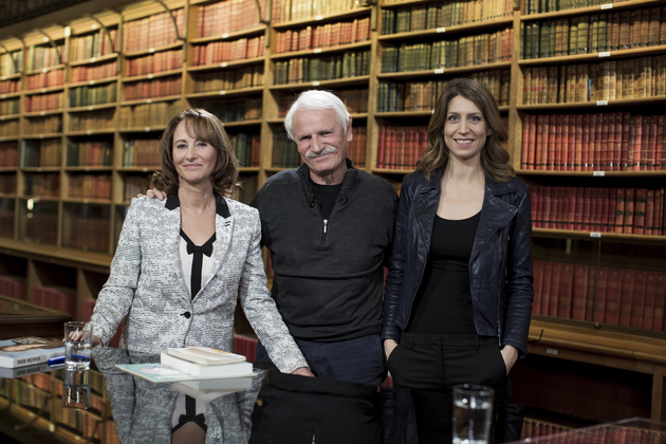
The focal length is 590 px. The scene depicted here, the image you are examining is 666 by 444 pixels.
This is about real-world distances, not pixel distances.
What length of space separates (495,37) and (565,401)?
2073 millimetres

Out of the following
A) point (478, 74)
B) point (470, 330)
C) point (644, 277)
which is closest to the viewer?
point (470, 330)

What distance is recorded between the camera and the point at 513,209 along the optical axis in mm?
1758

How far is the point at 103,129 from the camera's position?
582cm

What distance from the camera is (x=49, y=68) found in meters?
6.48

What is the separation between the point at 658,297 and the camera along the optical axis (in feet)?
9.25

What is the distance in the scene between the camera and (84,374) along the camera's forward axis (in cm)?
144

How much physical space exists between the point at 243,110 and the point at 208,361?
3602 mm

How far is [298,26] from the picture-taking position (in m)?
4.38

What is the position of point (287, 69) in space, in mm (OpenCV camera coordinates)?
(-339, -1126, 4379)

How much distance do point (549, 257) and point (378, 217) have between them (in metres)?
1.59

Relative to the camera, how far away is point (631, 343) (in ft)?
9.21

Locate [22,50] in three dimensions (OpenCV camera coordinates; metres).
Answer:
(-3.61, -2.00, 6.90)

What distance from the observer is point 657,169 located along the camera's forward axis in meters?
2.94

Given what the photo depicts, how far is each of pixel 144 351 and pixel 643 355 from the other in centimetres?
213

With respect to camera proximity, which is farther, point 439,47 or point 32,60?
point 32,60

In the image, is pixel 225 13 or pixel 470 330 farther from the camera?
pixel 225 13

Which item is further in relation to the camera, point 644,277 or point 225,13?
point 225,13

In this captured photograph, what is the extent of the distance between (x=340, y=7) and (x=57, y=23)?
3.46m

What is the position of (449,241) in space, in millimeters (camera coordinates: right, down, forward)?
(343, 57, 1743)

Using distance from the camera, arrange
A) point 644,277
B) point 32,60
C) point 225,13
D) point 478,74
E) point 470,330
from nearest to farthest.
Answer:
point 470,330, point 644,277, point 478,74, point 225,13, point 32,60

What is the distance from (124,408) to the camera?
46.4 inches

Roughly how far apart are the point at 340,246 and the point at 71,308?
457 cm
